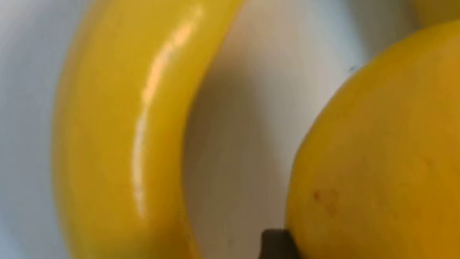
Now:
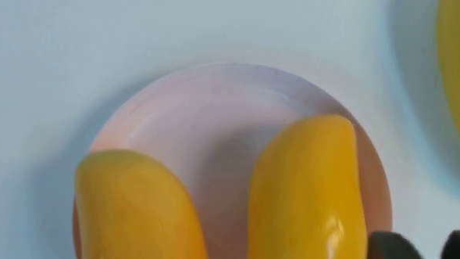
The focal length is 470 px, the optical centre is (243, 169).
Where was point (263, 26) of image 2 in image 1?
out of view
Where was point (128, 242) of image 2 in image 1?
out of view
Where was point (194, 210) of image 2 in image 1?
out of view
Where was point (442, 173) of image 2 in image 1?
out of view
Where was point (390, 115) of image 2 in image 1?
out of view
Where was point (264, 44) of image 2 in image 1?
out of view
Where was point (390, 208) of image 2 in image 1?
out of view
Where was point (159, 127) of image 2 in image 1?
out of view
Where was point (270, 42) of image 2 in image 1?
out of view
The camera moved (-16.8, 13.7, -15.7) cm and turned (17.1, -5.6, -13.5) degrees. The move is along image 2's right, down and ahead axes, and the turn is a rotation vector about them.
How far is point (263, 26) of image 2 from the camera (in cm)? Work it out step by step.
Same point in image 1: out of view, so can't triangulate
Depth by eye ≈ 31.1 cm
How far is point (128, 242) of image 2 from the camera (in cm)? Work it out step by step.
Same point in image 1: out of view, so can't triangulate
Depth by eye ≈ 23.7 cm
